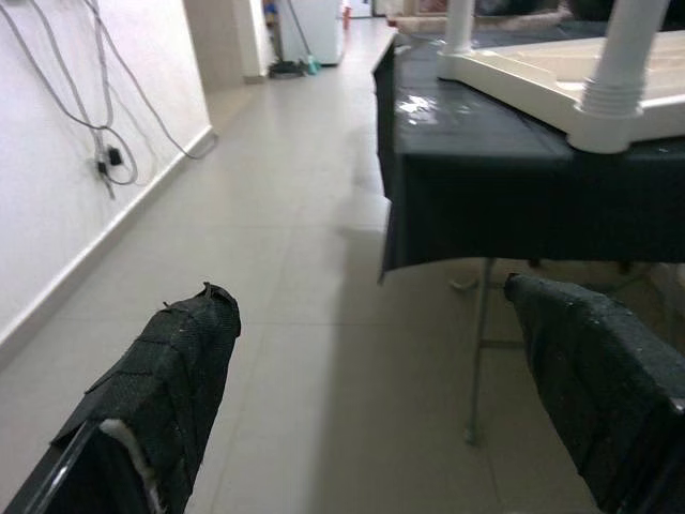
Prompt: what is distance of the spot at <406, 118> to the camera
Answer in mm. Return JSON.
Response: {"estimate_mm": 523}

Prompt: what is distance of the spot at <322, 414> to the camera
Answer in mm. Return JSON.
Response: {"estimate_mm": 976}

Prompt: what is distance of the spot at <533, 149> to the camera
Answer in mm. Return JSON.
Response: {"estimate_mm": 420}

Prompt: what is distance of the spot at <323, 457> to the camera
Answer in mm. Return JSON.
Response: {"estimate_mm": 889}

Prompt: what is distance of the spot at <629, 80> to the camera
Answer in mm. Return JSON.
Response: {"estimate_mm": 362}

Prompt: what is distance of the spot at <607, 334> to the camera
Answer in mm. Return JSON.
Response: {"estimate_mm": 71}

